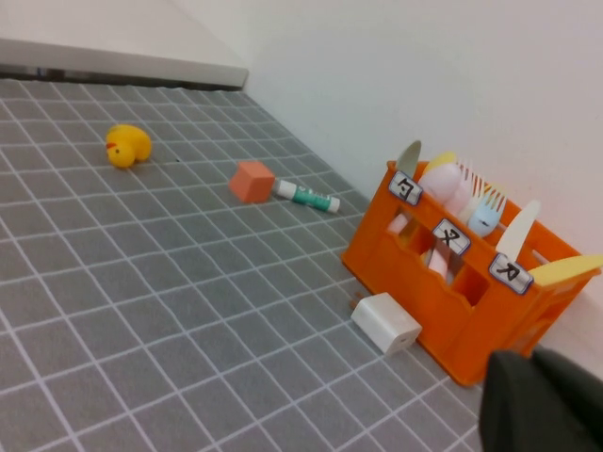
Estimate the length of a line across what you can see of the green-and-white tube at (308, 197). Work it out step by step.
Actual size ≈ 8.8 cm
Endpoints: (275, 186), (338, 207)
Size in the image = sqrt((338 - 275)^2 + (207 - 186)^2) = 66 px
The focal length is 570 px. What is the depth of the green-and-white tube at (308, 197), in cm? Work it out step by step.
Depth = focal length * actual size / size in the image = 570 * 8.8 / 66 = 76.0 cm
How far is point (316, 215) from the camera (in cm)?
71.4
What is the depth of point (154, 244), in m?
0.546
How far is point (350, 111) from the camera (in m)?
0.834
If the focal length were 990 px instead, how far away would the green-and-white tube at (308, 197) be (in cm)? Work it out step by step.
Depth = focal length * actual size / size in the image = 990 * 8.8 / 66 = 132.0 cm
